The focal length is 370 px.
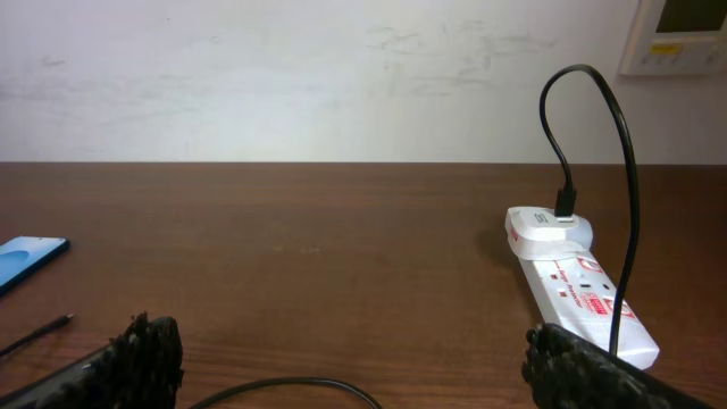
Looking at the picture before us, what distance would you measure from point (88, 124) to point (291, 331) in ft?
1.897

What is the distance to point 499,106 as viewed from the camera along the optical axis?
57.2 centimetres

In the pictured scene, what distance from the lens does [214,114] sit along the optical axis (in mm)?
611

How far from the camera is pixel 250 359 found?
11.46 inches

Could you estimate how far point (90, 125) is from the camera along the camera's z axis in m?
0.635

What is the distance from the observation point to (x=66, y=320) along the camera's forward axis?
329 millimetres

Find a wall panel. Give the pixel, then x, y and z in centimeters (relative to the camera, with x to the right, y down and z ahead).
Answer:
[682,33], at (43.6, -23.0, 49.5)

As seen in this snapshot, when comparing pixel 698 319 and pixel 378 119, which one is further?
pixel 378 119

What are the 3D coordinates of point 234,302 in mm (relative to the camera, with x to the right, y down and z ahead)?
(-119, 94, 348)

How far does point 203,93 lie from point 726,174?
0.823 meters

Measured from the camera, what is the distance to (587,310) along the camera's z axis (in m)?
0.290

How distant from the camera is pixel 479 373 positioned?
10.84 inches

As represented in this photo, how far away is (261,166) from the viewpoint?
24.76 inches

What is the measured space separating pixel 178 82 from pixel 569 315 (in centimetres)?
61.4

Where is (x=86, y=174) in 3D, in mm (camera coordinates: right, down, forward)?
(-469, -49, 626)

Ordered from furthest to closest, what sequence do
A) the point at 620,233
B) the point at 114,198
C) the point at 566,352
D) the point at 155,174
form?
the point at 155,174 > the point at 114,198 > the point at 620,233 > the point at 566,352

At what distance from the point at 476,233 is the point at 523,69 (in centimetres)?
27.6

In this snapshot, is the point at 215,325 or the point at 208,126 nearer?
the point at 215,325
